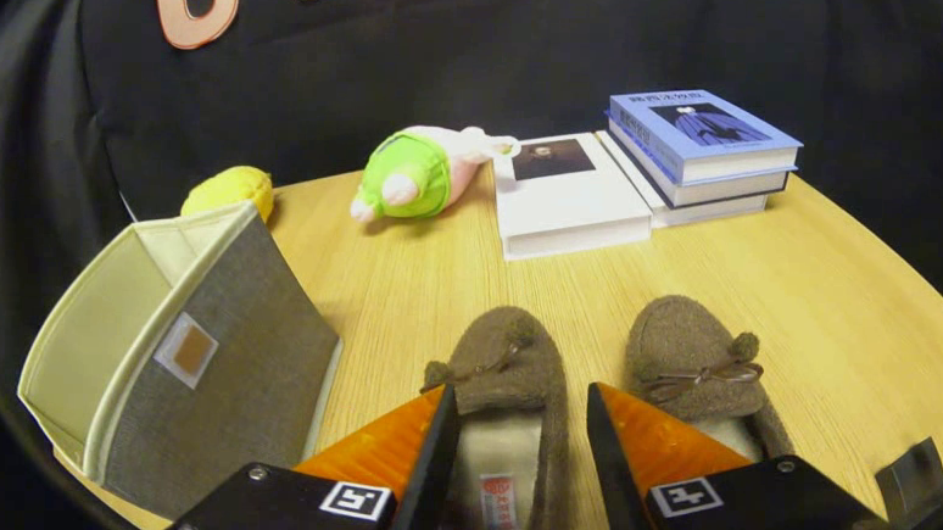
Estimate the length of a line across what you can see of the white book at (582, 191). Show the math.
Actual size ≈ 15.4 cm
Opposite edges: (496, 203), (631, 185)
Apparent size = sqrt((631 - 496)^2 + (203 - 185)^2) = 136 px
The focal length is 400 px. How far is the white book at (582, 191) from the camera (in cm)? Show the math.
Distance = focal length * actual size / apparent size = 400 * 15.4 / 136 = 45.3 cm
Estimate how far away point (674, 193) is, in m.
0.386
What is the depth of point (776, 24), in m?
0.621
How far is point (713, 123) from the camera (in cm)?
41.8
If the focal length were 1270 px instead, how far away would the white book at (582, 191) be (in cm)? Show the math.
Distance = focal length * actual size / apparent size = 1270 * 15.4 / 136 = 143.8 cm
